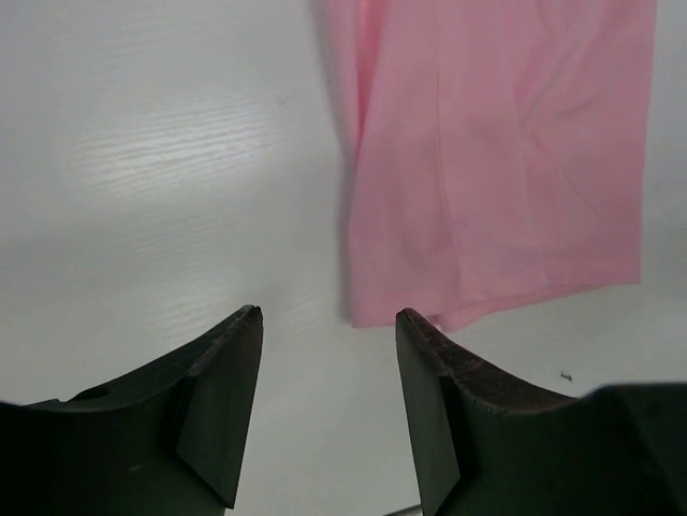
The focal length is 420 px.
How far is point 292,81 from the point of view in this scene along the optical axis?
0.236 metres

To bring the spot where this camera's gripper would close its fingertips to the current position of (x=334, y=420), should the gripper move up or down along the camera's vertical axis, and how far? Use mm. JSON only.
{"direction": "down", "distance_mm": 93}

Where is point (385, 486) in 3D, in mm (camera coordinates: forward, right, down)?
(310, 29, 165)

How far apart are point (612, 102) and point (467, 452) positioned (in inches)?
11.26

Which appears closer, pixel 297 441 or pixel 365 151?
pixel 365 151

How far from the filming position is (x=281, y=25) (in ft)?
0.751

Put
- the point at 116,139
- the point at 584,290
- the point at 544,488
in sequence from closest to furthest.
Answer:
the point at 544,488 < the point at 116,139 < the point at 584,290

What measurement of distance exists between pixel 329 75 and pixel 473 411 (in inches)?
8.72

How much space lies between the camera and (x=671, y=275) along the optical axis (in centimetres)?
30.5

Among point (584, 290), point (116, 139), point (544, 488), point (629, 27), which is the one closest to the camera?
point (544, 488)

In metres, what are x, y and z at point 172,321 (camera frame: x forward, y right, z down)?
(0.258, -0.107, 0.036)

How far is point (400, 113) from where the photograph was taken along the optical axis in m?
0.249

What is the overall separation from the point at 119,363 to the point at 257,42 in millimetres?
207

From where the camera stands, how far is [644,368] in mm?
321

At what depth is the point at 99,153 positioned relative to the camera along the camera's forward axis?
0.230 m

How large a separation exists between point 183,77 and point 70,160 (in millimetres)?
77

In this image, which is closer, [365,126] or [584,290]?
[365,126]

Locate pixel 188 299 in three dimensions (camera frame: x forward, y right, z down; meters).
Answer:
(0.256, -0.097, 0.022)

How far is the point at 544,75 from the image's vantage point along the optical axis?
25.6 centimetres

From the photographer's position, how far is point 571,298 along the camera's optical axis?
29.9 cm

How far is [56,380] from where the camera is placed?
25.5 centimetres

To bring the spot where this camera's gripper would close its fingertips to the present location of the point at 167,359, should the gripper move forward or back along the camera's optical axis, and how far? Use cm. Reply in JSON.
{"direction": "back", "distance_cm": 5.6}

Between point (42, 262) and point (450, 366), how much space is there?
249 millimetres

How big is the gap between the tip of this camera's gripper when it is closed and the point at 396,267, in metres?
0.127

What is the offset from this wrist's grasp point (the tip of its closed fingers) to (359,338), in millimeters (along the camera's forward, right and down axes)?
(130, 14, 33)

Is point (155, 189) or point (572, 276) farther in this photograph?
point (572, 276)

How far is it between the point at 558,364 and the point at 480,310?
93mm
